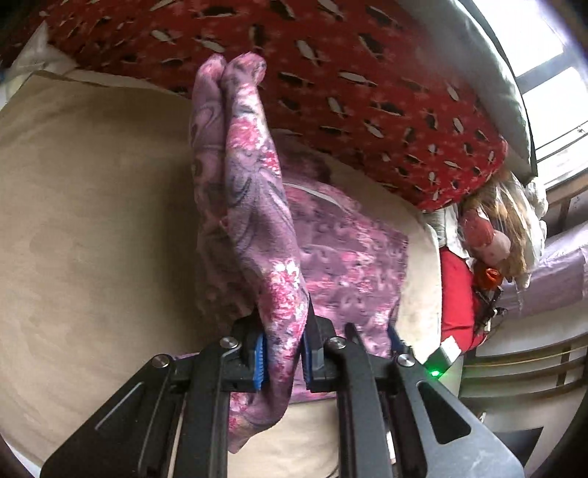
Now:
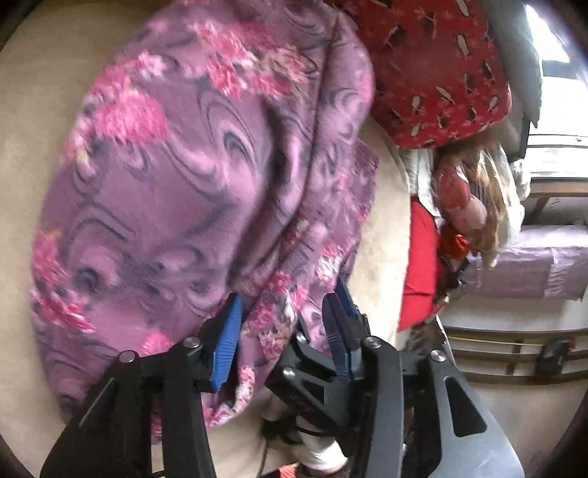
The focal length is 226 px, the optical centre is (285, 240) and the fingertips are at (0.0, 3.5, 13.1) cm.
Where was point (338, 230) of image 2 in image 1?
[384, 293]
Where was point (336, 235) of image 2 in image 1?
[384, 296]
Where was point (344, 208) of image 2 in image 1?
[387, 279]
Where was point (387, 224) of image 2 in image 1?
[421, 280]
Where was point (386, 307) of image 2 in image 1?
[425, 341]
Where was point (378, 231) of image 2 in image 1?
[414, 287]
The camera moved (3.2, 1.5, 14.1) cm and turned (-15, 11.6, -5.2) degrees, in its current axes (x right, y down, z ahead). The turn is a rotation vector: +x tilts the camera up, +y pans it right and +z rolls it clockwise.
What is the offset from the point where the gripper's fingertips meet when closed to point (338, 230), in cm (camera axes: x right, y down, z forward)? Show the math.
Match in image 1: (384, 293)
Lens distortion: small
Corrected for the turn = (384, 293) rotated by (15, -11.6, 5.2) degrees = (329, 237)
Disparity in x = 329 - 338 = -9 px, too small to triangulate
Depth ~ 20.9 cm
Right of the camera = (x - centre x) * depth / focal length = (338 - 285) * 20.9 / 226 = 4.9 cm
Down from the camera = (y - centre y) * depth / focal length = (230 - 240) * 20.9 / 226 = -0.9 cm
From the fingertips = (right, down, depth) - fingertips = (4.9, -0.9, 20.9) - (0.0, 3.5, 13.1) = (4.9, -4.4, 7.8) cm
If I closed now, would that point be between the fingertips? no
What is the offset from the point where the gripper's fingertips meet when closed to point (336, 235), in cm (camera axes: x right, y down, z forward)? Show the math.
Match in image 1: (384, 296)
Lens distortion: small
Corrected for the turn = (384, 296) rotated by (15, -11.6, 5.2) degrees = (329, 240)
Disparity in x = 329 - 336 = -7 px, too small to triangulate
Depth ~ 20.7 cm
Right of the camera = (x - centre x) * depth / focal length = (336 - 285) * 20.7 / 226 = 4.7 cm
Down from the camera = (y - centre y) * depth / focal length = (235 - 240) * 20.7 / 226 = -0.5 cm
From the fingertips = (right, down, depth) - fingertips = (4.7, -0.5, 20.7) - (0.0, 3.5, 13.1) = (4.7, -4.0, 7.6) cm
If I closed now, would that point be between the fingertips? no
